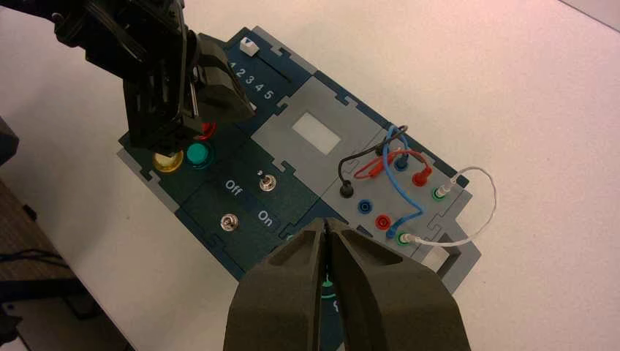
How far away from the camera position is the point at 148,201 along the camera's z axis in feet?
1.319

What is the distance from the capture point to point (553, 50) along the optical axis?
43.2 cm

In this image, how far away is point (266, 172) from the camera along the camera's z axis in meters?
0.314

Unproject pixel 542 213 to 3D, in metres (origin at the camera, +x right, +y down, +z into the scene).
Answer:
(0.278, 0.048, 0.368)

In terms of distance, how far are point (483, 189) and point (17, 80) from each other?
0.689 metres

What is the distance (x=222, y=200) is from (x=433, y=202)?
20.3cm

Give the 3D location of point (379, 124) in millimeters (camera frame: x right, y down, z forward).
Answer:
(73, -51, 322)

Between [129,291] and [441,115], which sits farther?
[441,115]

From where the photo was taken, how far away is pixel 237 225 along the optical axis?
298mm

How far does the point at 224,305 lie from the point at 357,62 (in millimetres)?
365

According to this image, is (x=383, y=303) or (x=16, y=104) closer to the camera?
(x=383, y=303)

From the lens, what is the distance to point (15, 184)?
422 mm

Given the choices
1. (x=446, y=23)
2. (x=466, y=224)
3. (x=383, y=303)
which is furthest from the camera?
(x=446, y=23)

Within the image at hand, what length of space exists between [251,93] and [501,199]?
32.3 cm

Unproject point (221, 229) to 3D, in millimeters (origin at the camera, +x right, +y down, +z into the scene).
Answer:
(-85, 54, 300)

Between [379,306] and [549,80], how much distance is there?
0.494 meters

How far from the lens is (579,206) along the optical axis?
0.368 meters

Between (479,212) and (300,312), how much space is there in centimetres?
36.8

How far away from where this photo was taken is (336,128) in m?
0.324

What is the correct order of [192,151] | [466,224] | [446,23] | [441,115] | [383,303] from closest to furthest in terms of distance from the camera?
[383,303]
[192,151]
[466,224]
[441,115]
[446,23]

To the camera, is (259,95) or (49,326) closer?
(259,95)

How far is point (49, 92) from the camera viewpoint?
18.29 inches

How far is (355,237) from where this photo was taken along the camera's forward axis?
113 millimetres
